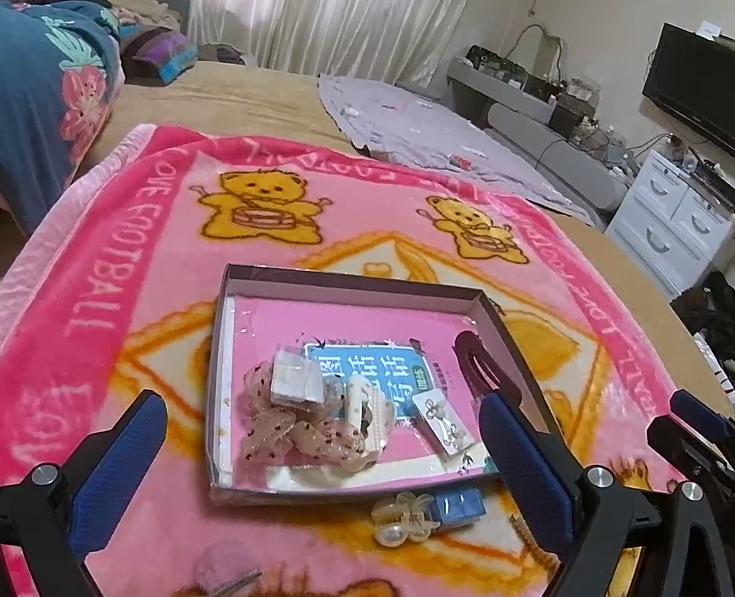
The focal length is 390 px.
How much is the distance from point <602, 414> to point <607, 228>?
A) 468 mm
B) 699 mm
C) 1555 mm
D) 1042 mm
C
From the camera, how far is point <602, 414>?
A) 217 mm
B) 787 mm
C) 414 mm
C
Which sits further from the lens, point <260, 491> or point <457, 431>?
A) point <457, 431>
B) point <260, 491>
A
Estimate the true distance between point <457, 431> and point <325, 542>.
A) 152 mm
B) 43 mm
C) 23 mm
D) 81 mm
A
